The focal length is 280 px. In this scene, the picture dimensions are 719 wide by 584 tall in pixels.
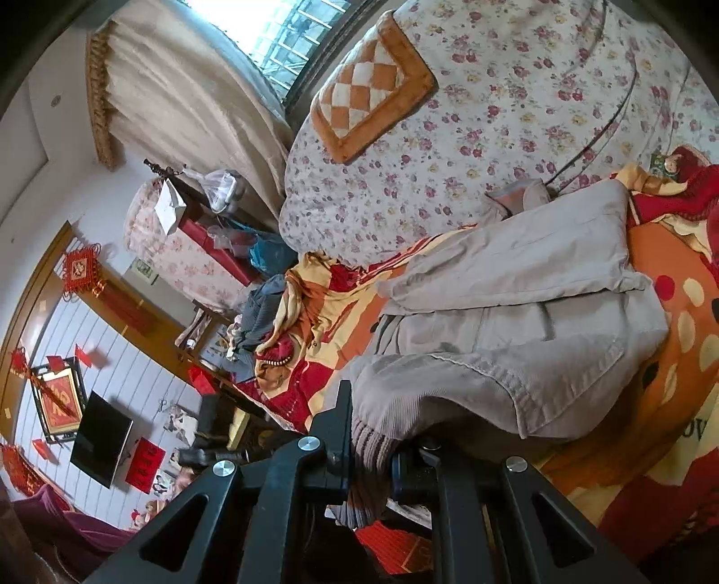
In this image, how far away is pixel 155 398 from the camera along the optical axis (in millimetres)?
1663

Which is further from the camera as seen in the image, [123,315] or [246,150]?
[123,315]

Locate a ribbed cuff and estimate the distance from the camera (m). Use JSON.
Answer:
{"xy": [368, 454], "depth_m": 0.083}

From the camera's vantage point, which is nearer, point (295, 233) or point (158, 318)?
point (295, 233)

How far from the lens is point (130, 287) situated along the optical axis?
1640 mm

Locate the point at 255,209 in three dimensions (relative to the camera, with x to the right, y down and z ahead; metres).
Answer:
(-0.608, -0.624, 1.408)

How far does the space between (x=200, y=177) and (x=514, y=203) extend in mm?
1508

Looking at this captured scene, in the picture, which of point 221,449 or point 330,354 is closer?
point 221,449

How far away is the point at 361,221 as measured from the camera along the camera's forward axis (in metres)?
0.789

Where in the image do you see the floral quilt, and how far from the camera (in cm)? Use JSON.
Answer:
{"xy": [494, 112], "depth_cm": 38.1}

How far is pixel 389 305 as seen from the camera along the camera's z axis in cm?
50.3

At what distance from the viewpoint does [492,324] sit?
30.4 cm

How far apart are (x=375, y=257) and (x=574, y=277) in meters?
0.627

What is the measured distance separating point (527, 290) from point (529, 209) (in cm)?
19.3

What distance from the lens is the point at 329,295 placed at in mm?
871

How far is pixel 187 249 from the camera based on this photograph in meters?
1.511

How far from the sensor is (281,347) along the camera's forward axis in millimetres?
793

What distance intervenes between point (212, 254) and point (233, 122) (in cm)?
72.4

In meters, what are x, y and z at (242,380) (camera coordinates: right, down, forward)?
(-0.396, 0.203, 0.840)
